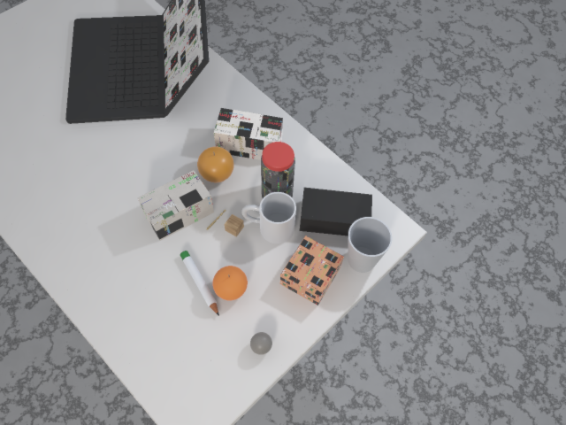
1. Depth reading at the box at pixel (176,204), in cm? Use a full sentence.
Measured from the camera, the box at pixel (176,204) is 107.5 cm away.
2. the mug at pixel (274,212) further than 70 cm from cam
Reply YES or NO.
YES
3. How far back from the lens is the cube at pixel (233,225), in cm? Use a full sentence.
The estimated depth of the cube at pixel (233,225) from the camera is 110.5 cm.
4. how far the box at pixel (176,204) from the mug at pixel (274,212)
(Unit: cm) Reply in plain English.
Straight-line distance, the box at pixel (176,204) to the mug at pixel (274,212): 19.8 cm.
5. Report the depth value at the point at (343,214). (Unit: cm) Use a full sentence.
The distance between the camera and the point at (343,214) comes out to 109.0 cm.
